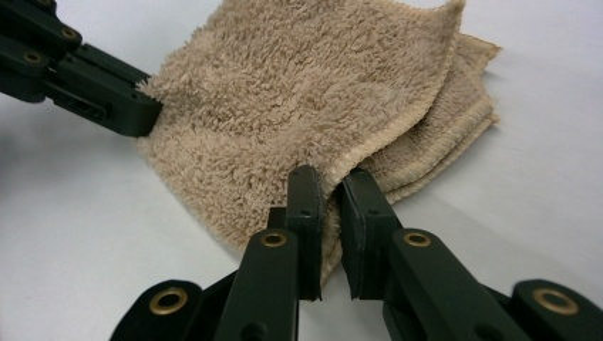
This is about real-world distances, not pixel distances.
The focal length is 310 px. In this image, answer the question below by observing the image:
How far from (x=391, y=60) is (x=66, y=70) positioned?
0.127 metres

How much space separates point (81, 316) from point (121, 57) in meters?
0.171

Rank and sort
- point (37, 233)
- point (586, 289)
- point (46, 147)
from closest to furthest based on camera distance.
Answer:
point (586, 289) → point (37, 233) → point (46, 147)

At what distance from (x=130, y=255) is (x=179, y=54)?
9.1 centimetres

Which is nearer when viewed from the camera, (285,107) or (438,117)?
(438,117)

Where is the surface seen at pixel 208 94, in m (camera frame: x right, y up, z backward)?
(-0.038, 0.031, -0.127)

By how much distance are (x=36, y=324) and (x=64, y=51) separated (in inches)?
4.62

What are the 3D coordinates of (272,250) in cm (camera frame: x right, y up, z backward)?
(-0.6, -1.7, -6.3)

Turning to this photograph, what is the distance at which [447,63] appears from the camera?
95 millimetres

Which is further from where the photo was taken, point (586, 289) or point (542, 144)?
point (542, 144)

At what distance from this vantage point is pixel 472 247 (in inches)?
3.95

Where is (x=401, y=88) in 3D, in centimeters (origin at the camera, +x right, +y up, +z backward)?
(3.2, 2.6, -9.9)

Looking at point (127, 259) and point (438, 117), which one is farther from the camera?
point (127, 259)

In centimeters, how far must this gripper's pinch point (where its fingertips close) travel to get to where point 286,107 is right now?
3.5

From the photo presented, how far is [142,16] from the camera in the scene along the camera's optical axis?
0.238m

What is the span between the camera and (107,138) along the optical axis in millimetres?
176

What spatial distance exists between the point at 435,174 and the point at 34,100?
162 mm

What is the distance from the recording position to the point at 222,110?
0.413 feet

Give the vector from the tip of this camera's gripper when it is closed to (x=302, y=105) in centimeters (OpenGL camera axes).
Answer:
(-0.8, 3.1, -0.4)

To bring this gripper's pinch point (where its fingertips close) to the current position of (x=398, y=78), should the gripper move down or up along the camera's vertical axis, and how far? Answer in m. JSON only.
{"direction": "up", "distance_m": 0.037}

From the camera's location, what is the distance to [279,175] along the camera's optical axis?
100mm

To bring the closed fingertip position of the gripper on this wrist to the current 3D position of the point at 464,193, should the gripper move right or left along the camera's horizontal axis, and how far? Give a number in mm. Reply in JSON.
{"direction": "right", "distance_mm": 49}

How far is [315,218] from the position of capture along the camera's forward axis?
0.233 ft

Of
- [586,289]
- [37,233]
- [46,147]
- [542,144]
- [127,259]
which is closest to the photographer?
[586,289]

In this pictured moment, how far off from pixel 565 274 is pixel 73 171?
221 millimetres

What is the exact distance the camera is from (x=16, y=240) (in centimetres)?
15.5

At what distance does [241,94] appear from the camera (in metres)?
0.125
